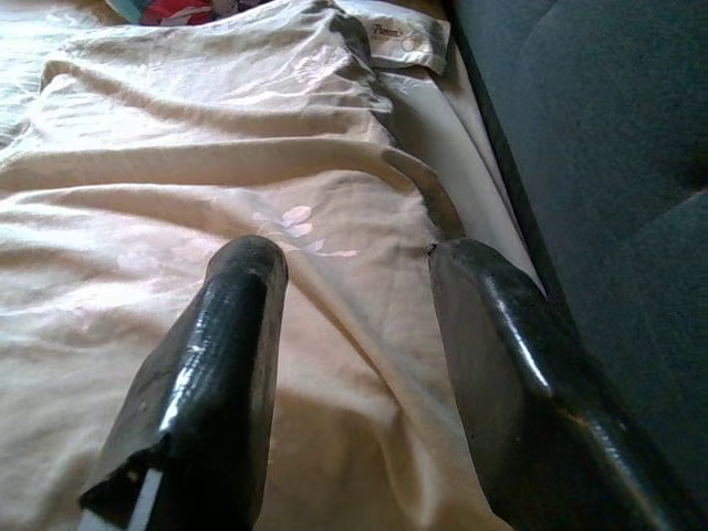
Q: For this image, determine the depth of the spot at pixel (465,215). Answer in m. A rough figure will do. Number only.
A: 0.47
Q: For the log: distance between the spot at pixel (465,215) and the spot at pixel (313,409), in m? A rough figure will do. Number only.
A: 0.32
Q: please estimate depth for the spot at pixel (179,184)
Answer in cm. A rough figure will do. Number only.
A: 33
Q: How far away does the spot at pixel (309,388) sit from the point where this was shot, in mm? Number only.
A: 206
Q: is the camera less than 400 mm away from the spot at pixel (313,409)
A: Yes.
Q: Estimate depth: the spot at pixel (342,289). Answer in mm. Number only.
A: 240
